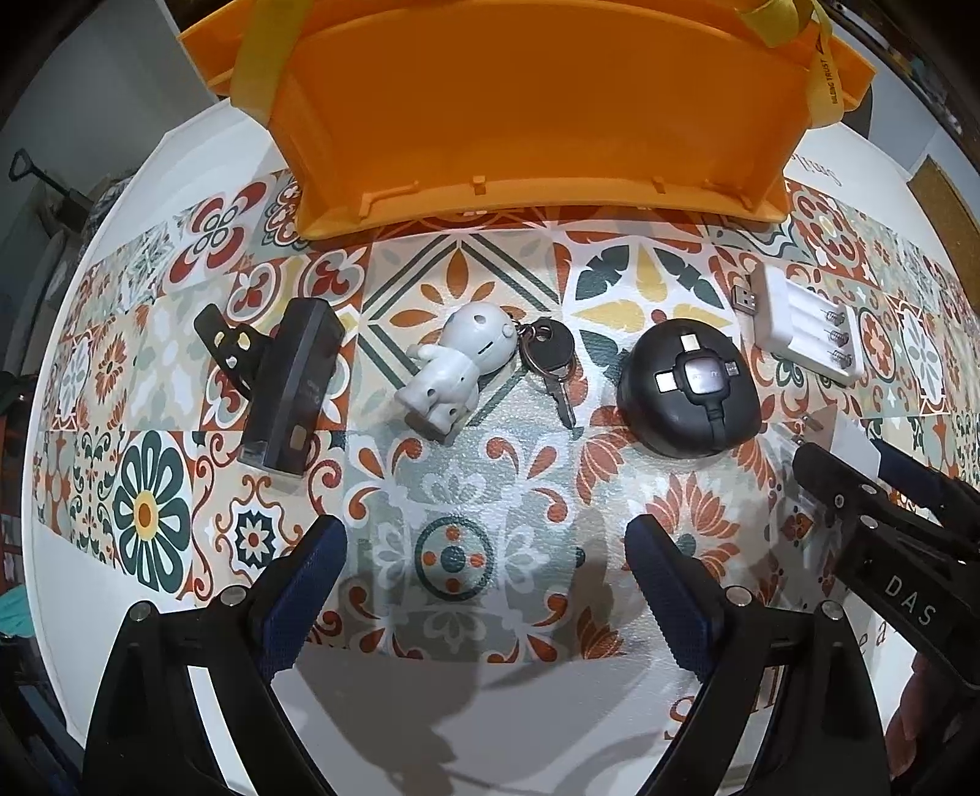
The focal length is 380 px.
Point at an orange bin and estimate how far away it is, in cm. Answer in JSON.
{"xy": [403, 109], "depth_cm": 11.0}
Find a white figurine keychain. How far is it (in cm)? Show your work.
Position in the image: (478, 341)
Edge pixels: (416, 412), (497, 306)
Apparent span = √((497 − 416)² + (412 − 306)²) = 133 px
Actual span ≈ 4.8 cm
Distance from the camera = focal length × actual span / apparent span = 380 × 4.8 / 133 = 13.7 cm
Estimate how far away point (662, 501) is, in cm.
13.4
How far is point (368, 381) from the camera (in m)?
0.155
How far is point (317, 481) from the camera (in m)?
0.145
